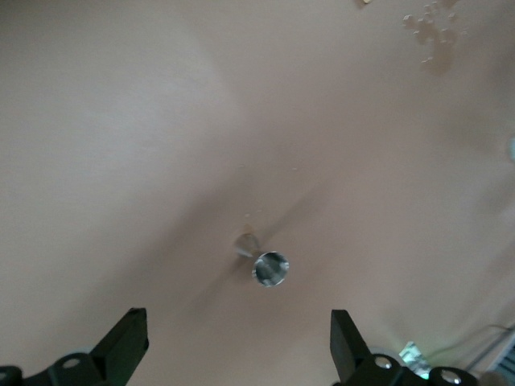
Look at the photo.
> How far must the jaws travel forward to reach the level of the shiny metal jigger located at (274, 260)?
Approx. 26.8 centimeters.
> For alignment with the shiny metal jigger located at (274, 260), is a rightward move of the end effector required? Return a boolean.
true
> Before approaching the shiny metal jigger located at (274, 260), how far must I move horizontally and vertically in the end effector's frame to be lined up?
Right 3.0 centimeters and down 5.1 centimeters.
